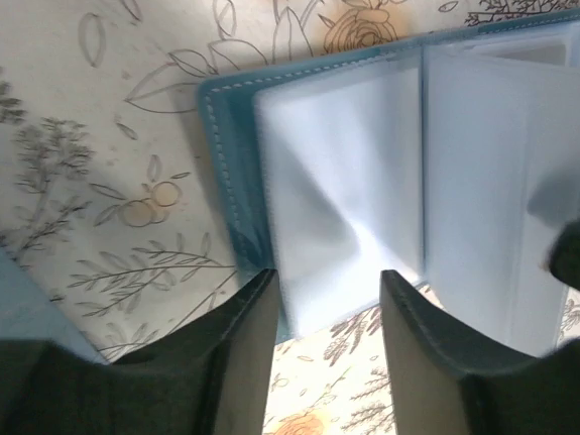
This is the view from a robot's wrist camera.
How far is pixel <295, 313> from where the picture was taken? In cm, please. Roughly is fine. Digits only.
17

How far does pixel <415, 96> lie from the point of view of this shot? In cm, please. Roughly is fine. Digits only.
15

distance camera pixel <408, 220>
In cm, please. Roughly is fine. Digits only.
17

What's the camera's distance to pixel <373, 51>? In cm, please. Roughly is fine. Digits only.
14

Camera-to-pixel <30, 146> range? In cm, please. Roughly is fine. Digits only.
12

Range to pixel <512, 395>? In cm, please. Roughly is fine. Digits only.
4

